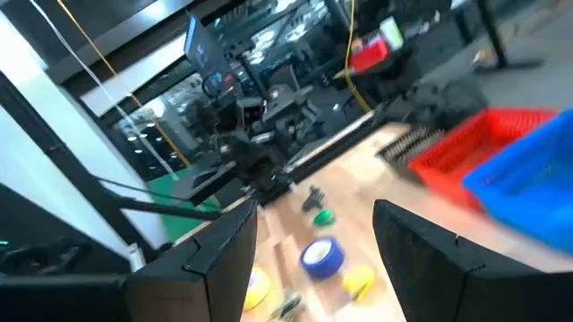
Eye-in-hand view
1. Sideways, where's the red basket @ column 496, row 126 compared to the fingertips? Tell me briefly.
293 millimeters to the right.
2. Which way is the blue basket @ column 520, row 183 from the fingertips, left or right, and how far? Tell me briefly.
Maybe 252 millimeters to the right.
3. I'd like the distance from the camera to the blue basket @ column 520, row 183. Tell me briefly.
Roughly 331 millimeters.
4. remaining TCP advance to the red basket @ column 496, row 126? Answer in a sentence.
The red basket @ column 496, row 126 is 324 millimeters ahead.
